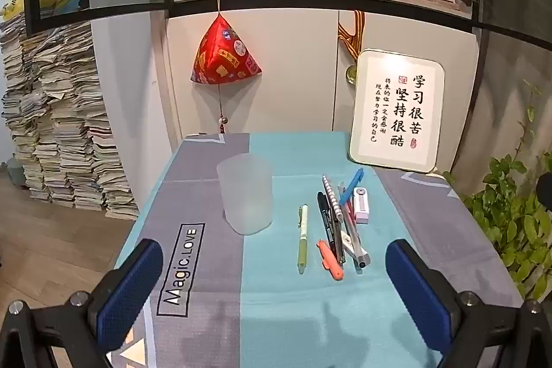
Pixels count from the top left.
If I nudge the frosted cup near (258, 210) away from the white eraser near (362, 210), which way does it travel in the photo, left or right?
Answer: left
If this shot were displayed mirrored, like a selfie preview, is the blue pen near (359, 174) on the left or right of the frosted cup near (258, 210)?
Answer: left
